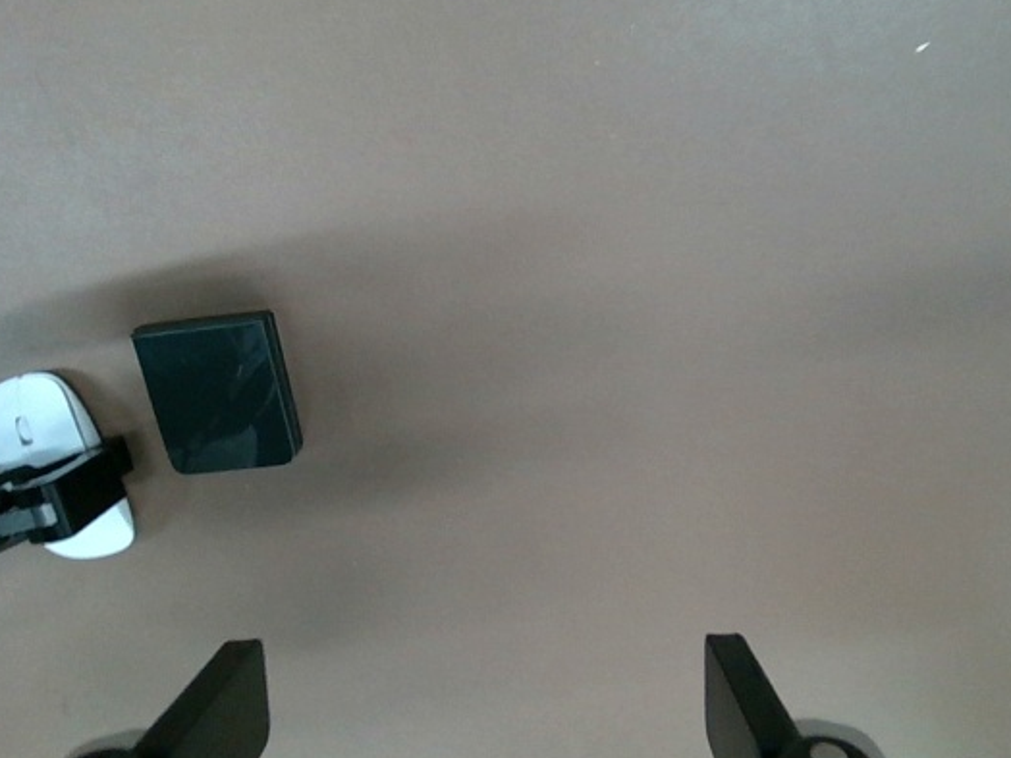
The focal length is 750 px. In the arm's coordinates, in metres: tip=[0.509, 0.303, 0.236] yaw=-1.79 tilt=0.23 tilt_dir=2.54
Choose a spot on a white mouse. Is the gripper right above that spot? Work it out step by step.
White mouse: pixel (35, 423)
Spot straight below the gripper: (547, 346)
Error right in the picture ≈ -0.281 m
Error up in the picture ≈ -0.041 m
Picture right, in the arm's axes = (cos(yaw), sin(yaw)) = (cos(-1.79), sin(-1.79)) = (-0.217, -0.976)
Picture up, in the arm's axes = (-sin(yaw), cos(yaw)) = (0.976, -0.217)
Move = error right × picture right + error up × picture up = -0.281 × (-0.217, -0.976) + (-0.041) × (0.976, -0.217) = (0.021, 0.283) m
Target = tip + move = (0.509, 0.303) + (0.021, 0.283) = (0.530, 0.586) m
Distance to move = √(0.021² + 0.283²) = 0.284 m
Lined up (within 0.02 m)? 0.284 ≥ 0.02, so no
